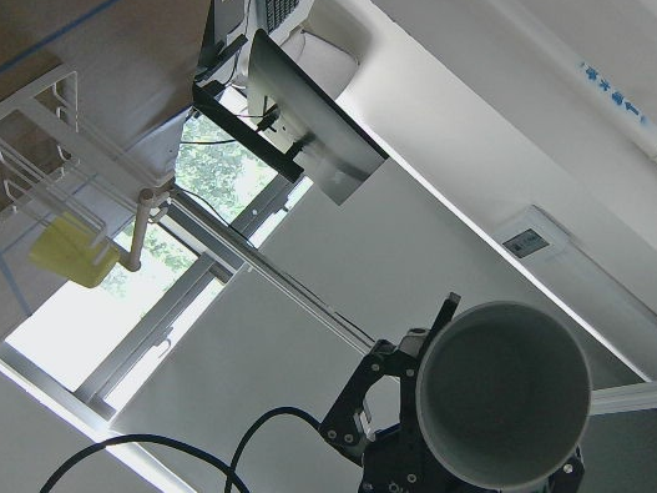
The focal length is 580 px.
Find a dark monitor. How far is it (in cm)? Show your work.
Location: (302, 121)
Edge pixels: (249, 69), (361, 181)
Apparent size = sqrt((361 - 249)^2 + (181 - 69)^2) = 158 px
Physical size: about 31.1 cm
Distance from the camera = focal length * physical size / apparent size = 580 * 31.1 / 158 = 114.2 cm
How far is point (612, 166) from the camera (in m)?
2.478
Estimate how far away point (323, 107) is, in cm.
102.6
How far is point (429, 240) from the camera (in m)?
2.932
